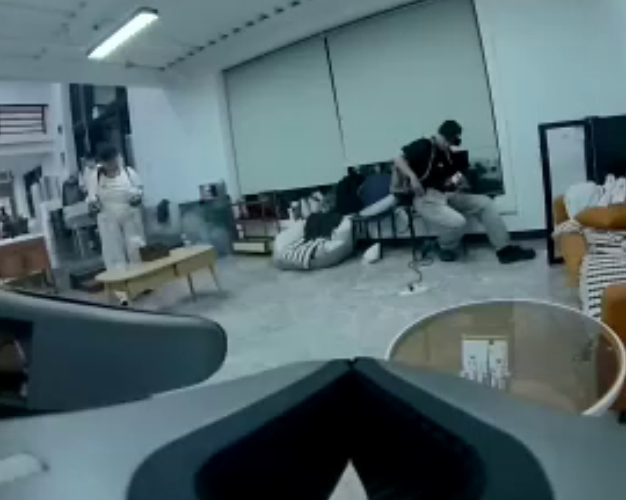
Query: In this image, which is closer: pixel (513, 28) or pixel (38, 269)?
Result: pixel (513, 28)
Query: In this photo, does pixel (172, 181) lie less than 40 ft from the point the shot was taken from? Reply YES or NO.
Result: YES
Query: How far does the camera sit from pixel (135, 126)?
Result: 18.1 ft
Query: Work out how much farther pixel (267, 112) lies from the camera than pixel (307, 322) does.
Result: 6.4 ft
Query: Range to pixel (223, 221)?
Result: 14.5 ft
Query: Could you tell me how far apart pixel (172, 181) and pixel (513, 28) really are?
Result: 16.2 ft
